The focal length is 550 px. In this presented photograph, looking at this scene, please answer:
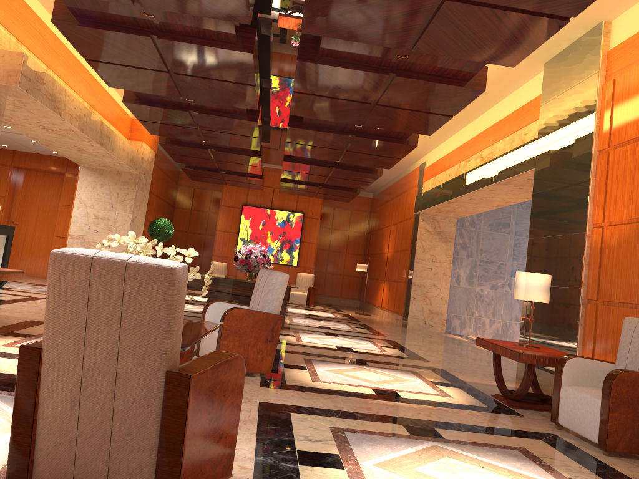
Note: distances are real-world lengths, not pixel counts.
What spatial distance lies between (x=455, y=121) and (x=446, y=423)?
7.37 m

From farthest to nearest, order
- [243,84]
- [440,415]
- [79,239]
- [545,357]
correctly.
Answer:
[79,239]
[243,84]
[545,357]
[440,415]

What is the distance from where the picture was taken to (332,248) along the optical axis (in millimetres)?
19885

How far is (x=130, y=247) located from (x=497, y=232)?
11360 mm

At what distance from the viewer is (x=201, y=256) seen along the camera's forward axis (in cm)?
1945

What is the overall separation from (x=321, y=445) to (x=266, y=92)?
25.9 ft

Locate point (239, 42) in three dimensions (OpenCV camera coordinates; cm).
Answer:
(-88, -192, 606)

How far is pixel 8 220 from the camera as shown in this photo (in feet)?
45.6

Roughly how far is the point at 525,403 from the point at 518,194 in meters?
4.84

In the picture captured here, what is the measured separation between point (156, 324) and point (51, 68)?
24.7 feet

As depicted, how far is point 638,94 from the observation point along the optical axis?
542 cm

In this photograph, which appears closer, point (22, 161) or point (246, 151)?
point (246, 151)

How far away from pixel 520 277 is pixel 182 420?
434 cm

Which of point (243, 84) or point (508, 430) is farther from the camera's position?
point (243, 84)

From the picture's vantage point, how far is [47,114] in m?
7.86

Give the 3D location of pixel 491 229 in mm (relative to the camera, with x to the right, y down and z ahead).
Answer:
(4190, 303, 13477)

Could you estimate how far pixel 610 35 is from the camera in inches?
242

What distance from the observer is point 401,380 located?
228 inches

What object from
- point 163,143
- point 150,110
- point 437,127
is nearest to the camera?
point 437,127

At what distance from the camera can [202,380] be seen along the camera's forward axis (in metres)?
2.05

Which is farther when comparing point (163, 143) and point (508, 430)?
point (163, 143)

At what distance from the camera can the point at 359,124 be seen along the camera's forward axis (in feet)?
28.3

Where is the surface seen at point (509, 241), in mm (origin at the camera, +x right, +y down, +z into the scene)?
(4637, 593, 13494)
